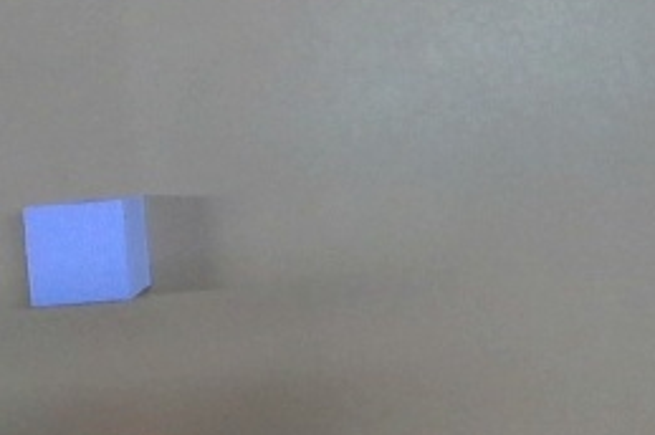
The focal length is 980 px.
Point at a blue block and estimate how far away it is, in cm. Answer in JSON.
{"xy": [84, 246], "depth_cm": 58.0}
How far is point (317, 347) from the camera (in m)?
0.65
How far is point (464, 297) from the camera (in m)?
0.65
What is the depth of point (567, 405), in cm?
64.8
